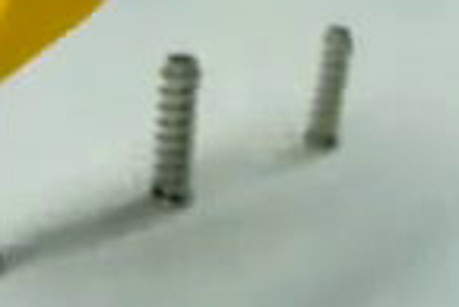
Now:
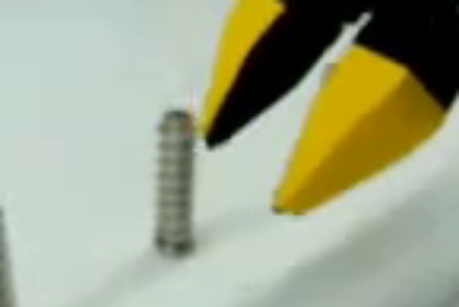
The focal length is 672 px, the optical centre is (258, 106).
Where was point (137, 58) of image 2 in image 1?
[131, 29]
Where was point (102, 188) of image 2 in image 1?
[96, 142]
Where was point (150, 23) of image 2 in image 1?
[143, 0]
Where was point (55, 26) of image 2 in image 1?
out of view
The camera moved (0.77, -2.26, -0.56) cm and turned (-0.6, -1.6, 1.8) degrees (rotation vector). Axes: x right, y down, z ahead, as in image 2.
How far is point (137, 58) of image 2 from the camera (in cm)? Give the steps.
Same point in image 1: (131, 29)
Lens distortion: small
Without the rotation = (131, 29) rotated by (0.6, 1.6, -1.8) degrees = (148, 26)
Parallax in y = 26 - 58 = -32 px
Pixels from centre = 26 - 106 = -80 px
Depth = (focal length * move down - pixels from centre * move ahead) / parallax = (672 * (-2.26) - (-80) * (-0.56)) / (-32) = (-1518.72 - 44.8) / (-32) = -1563.52 / (-32) = 48.9 cm
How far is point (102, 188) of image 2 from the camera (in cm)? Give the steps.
Same point in image 1: (96, 142)
Lens distortion: small
Without the rotation = (96, 142) rotated by (0.6, 1.6, -1.8) degrees = (117, 139)
Parallax in y = 139 - 188 = -49 px
Pixels from centre = 139 - 106 = 33 px
Depth = (focal length * move down - pixels from centre * move ahead) / parallax = (672 * (-2.26) - 33 * (-0.56)) / (-49) = (-1518.72 - (-18.48)) / (-49) = -1500.24 / (-49) = 30.6 cm
